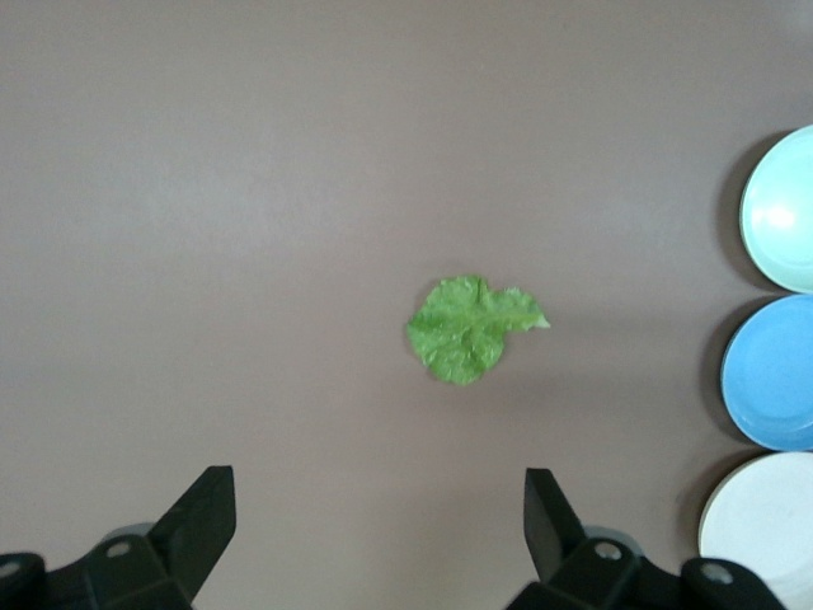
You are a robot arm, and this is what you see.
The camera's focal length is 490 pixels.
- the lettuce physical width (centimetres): 14.4
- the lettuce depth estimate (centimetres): 59.1
